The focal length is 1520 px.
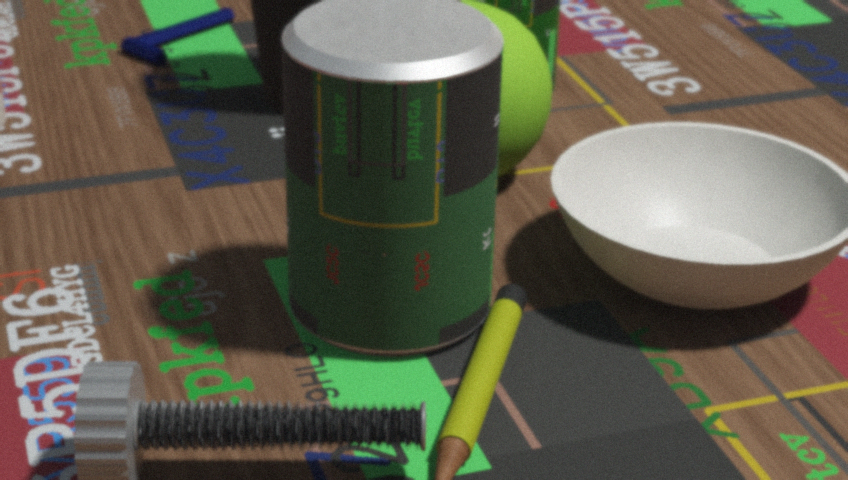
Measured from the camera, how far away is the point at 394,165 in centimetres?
48.9

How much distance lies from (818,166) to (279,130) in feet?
0.795

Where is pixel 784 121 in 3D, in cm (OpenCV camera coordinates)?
(16.9, -5.6, 71.0)

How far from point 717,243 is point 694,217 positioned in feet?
0.060

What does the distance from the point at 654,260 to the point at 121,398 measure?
19.1 centimetres

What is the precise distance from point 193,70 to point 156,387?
0.275m

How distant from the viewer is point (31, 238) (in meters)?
0.598

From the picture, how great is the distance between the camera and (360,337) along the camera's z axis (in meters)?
0.522

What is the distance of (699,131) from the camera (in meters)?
0.615

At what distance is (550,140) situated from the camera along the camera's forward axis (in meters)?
0.687

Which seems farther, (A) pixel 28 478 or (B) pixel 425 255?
(B) pixel 425 255

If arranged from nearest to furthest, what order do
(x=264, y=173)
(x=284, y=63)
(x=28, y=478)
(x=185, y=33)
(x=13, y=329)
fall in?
1. (x=28, y=478)
2. (x=284, y=63)
3. (x=13, y=329)
4. (x=264, y=173)
5. (x=185, y=33)

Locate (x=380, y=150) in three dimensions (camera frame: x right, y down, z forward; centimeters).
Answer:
(-1.4, -2.9, 48.6)

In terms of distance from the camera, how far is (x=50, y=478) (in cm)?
46.6

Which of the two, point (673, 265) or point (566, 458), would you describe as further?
point (673, 265)

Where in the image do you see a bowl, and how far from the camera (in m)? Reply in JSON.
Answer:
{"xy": [703, 211], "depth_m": 0.611}

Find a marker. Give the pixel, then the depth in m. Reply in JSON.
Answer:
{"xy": [479, 382], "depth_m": 0.497}

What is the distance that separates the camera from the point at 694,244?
23.46 inches

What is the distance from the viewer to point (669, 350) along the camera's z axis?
21.11 inches
